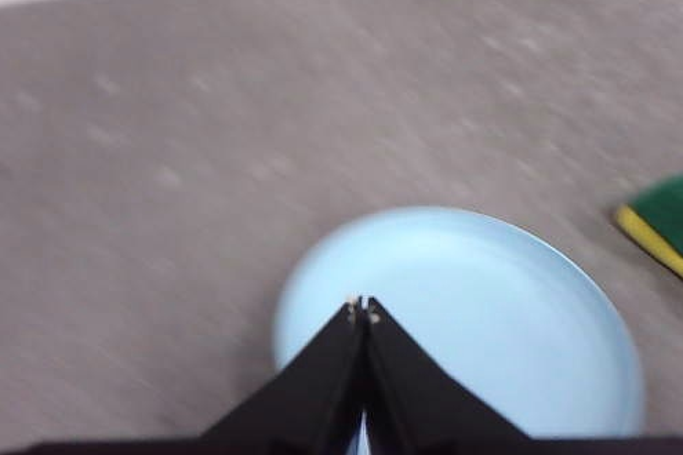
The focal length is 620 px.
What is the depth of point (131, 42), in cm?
62.8
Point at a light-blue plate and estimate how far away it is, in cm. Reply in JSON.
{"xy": [494, 302], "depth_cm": 40.5}
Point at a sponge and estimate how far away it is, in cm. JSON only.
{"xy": [678, 219], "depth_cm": 42.7}
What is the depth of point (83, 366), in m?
0.37
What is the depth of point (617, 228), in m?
0.47
